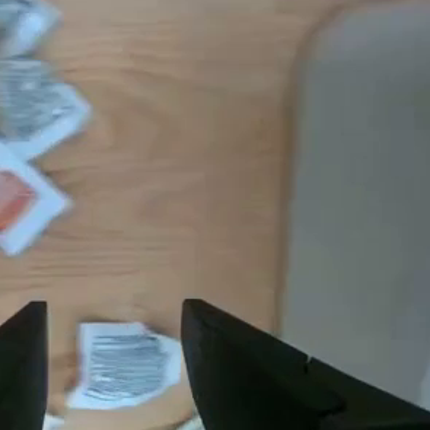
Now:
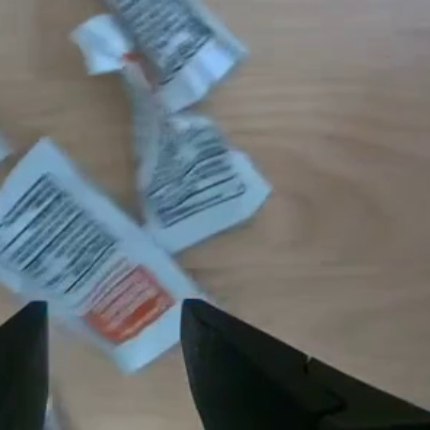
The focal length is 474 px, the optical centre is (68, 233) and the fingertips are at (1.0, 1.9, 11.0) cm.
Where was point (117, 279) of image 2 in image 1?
out of view
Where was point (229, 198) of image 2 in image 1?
[64, 118]
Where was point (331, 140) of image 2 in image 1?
[126, 73]
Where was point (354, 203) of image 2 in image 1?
[149, 115]
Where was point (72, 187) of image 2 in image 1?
out of view
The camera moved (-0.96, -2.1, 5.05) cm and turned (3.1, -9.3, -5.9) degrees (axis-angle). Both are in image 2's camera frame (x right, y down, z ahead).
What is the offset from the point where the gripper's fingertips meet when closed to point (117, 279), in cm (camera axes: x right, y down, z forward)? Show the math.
In image 1: out of view, so can't triangulate
Depth ≈ 11.6 cm
Right of the camera = (x - centre x) · depth / focal length = (117 - 68) · 11.6 / 474 = 1.2 cm
Down from the camera = (y - centre y) · depth / focal length = (279 - 233) · 11.6 / 474 = 1.1 cm
From the fingertips = (right, down, depth) - fingertips = (1.2, 1.1, 11.6) - (1.0, 1.9, 11.0) = (0.2, -0.8, 0.6) cm
Would closing now pinch that exact spot? maybe
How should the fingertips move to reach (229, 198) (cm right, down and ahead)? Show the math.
In image 1: (64, 118)
Lens distortion: small
With the camera's turn undone = (64, 118) rotated by (-3.1, 9.3, 5.9) degrees = (152, 148)
Parallax in x = 152 - 229 = -77 px
Pixels from centre = 152 - 68 = 84 px
Depth = (focal length · move right - pixels from centre · move ahead) / parallax = (474 · (-0.96) - 84 · 5.05) / (-77) = (-455.04 - 424.2) / (-77) = -879.24 / (-77) = 11.4 cm
Right of the camera = (x - centre x) · depth / focal length = (229 - 68) · 11.4 / 474 = 3.9 cm
Down from the camera = (y - centre y) · depth / focal length = (198 - 233) · 11.4 / 474 = -0.8 cm
From the fingertips = (right, down, depth) - fingertips = (3.9, -0.8, 11.4) - (1.0, 1.9, 11.0) = (2.9, -2.7, 0.4) cm
Would closing now pinch that exact spot? no
